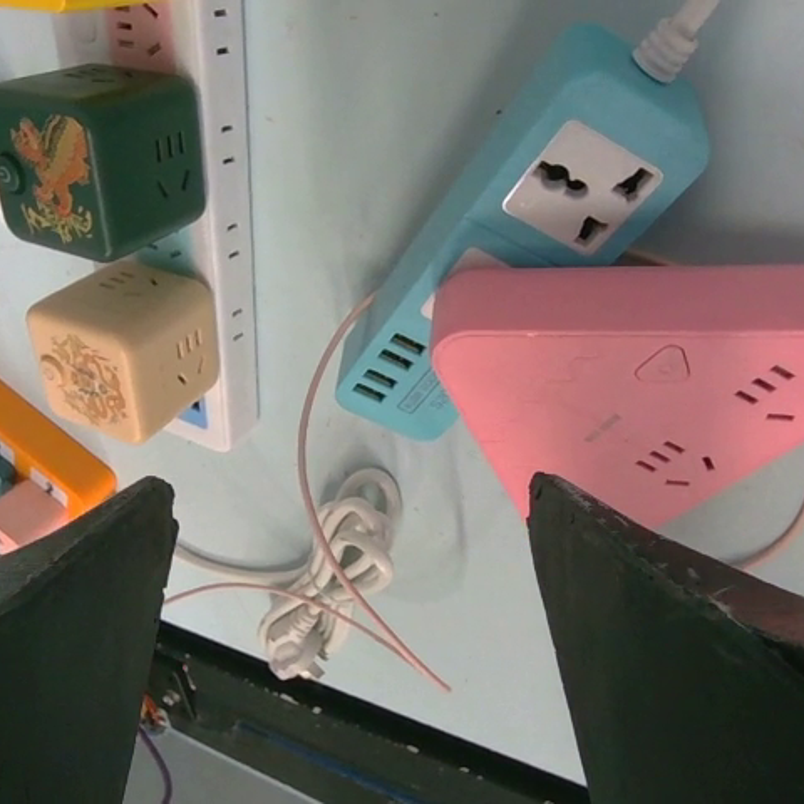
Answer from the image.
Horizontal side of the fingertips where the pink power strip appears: right
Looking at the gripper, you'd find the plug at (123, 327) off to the left in this shot.
